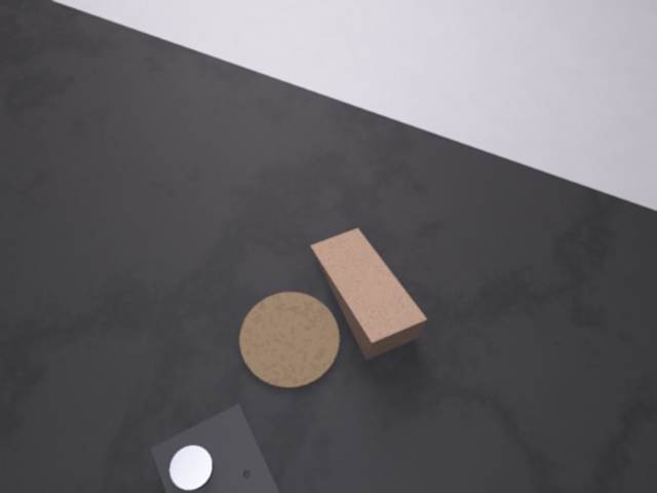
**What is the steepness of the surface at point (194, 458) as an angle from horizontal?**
0 deg

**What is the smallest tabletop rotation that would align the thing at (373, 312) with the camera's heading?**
28 deg

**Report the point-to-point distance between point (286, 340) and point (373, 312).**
3 inches

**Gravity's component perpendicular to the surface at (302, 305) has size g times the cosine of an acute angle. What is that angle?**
0 deg

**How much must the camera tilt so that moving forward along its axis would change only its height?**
29 deg

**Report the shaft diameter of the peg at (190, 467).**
1 inch

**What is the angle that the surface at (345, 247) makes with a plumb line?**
69 deg

